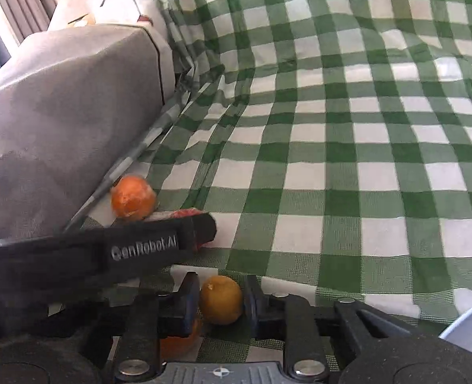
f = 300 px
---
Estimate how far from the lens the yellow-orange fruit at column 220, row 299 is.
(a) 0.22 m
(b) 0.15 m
b
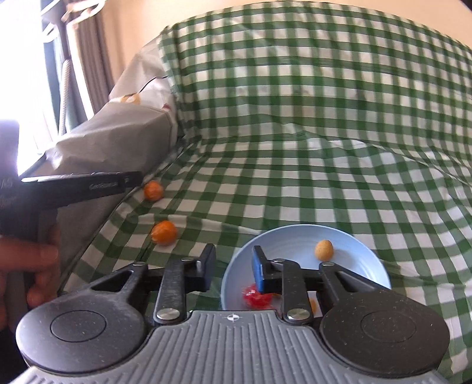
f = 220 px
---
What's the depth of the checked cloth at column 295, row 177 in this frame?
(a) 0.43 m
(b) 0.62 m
a
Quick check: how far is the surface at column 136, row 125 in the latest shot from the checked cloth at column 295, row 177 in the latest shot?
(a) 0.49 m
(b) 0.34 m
b
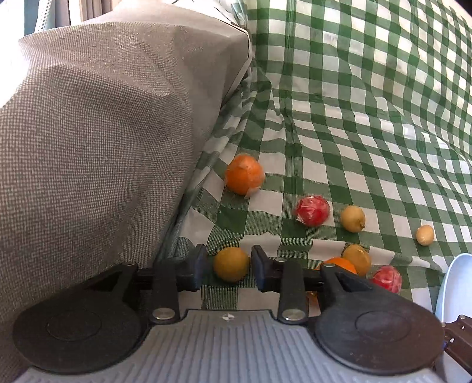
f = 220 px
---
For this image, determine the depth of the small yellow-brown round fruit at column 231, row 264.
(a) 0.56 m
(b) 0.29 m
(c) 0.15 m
c
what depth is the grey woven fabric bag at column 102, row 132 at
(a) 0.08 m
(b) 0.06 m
a
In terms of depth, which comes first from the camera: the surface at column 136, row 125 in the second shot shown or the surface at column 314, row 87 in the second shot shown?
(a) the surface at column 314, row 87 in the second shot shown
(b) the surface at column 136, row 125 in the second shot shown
b
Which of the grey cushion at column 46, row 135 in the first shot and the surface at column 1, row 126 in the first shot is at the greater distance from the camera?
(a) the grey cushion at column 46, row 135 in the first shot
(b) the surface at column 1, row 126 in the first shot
a
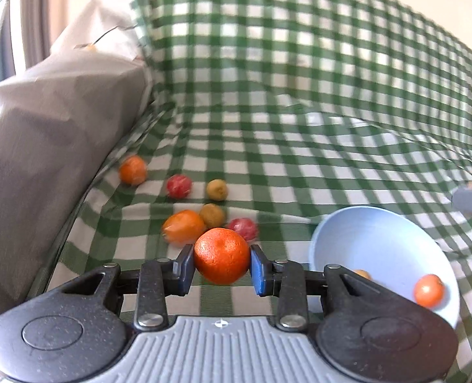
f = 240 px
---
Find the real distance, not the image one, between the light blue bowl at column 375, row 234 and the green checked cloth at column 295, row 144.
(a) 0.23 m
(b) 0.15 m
a
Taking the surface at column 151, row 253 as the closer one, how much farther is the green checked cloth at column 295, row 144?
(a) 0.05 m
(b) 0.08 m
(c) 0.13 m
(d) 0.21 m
d
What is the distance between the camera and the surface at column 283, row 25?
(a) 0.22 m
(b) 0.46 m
b
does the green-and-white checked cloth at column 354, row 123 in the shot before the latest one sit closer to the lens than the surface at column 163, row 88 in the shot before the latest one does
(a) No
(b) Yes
a
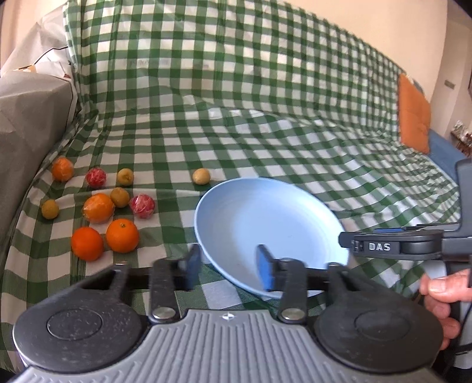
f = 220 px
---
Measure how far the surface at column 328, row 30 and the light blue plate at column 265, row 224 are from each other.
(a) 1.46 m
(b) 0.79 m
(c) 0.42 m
b
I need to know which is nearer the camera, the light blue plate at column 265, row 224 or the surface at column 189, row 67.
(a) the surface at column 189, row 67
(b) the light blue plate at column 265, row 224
b
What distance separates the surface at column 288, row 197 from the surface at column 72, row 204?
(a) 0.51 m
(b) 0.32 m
b
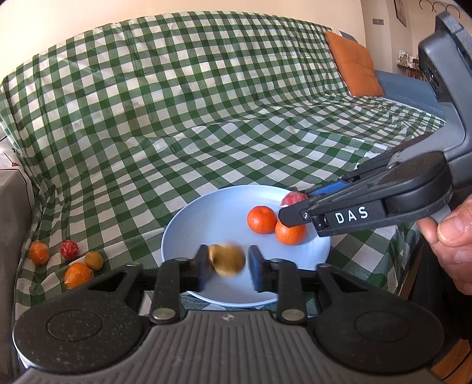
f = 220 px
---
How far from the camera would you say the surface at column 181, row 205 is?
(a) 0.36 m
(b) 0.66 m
a
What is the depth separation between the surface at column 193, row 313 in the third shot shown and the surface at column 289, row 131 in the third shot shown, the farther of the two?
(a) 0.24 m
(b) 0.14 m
a
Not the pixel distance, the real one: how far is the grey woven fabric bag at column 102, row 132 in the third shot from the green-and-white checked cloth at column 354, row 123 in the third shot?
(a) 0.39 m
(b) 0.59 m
a
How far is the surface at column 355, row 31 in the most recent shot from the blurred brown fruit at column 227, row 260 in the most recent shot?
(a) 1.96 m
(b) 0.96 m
a
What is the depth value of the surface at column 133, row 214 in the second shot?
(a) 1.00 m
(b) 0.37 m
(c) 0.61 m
b
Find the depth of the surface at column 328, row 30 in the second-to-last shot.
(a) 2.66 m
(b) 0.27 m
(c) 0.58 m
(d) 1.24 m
c
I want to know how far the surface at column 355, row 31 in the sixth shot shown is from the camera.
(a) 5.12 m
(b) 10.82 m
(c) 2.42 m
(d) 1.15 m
d
